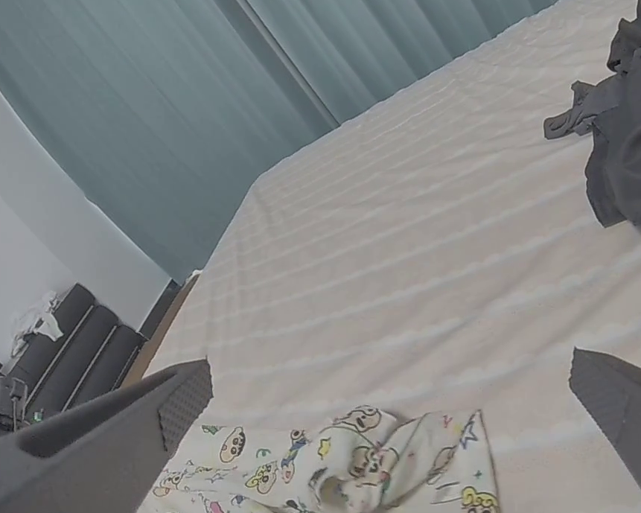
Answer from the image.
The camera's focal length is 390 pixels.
> So how far away from us is the spot at (415,511) in this picture, in m?
About 0.32 m.
> Which one is more in the foreground, the spot at (113,126) or the spot at (92,190)?
The spot at (113,126).
> Give me the range from the camera to the spot at (610,181). Use m.
About 0.33 m.
